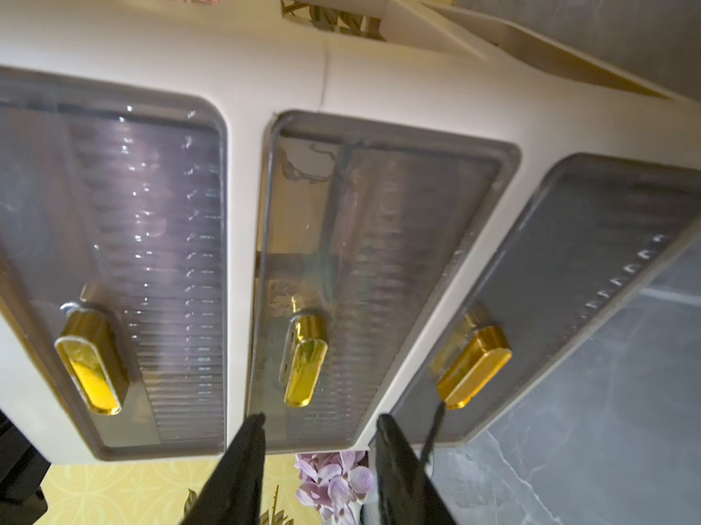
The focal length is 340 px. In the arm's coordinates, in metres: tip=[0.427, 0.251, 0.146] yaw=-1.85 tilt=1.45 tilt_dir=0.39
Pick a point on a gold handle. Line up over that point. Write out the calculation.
Gold handle: at (86, 347)
Where the gripper would land: (700, 430)
Offset right in the picture ≈ -0.009 m
Offset up in the picture ≈ 0.021 m
Picture right, in the arm's axes = (cos(yaw), sin(yaw)) = (cos(-1.85), sin(-1.85)) = (-0.276, -0.961)
Picture up, in the arm's axes = (-sin(yaw), cos(yaw)) = (0.961, -0.276)
Move = offset right * picture right + offset up * picture up = -0.009 * (-0.276, -0.961) + 0.021 * (0.961, -0.276) = (0.023, 0.003) m
Target = tip + move = (0.427, 0.251) + (0.023, 0.003) = (0.450, 0.254) m
Distance to move = sqrt(0.023^2 + 0.003^2) = 0.023 m
Lined up to begin with (within 0.02 m)? 0.023 >= 0.02, so no
